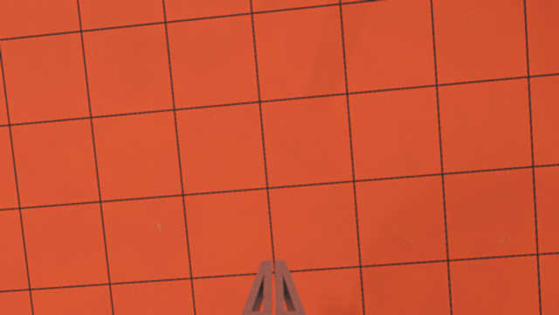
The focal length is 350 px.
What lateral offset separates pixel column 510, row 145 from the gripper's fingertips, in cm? In the left-right direction, pixel column 510, row 145 is displaced from the claw by 9.2 centimetres to the right.
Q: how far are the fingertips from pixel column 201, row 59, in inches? The distance separating pixel column 201, row 59 from the fingertips is 3.3 inches.
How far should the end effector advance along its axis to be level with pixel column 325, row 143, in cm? The forward offset of pixel column 325, row 143 from the gripper's fingertips along the approach axis is 3.2 centimetres.
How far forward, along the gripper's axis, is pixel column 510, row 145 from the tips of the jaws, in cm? The approach-axis offset between the TCP and pixel column 510, row 145 is 2.8 centimetres.
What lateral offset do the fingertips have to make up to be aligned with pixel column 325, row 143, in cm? Compared with the fingertips, pixel column 325, row 143 sits off to the side by 2.1 centimetres to the right.
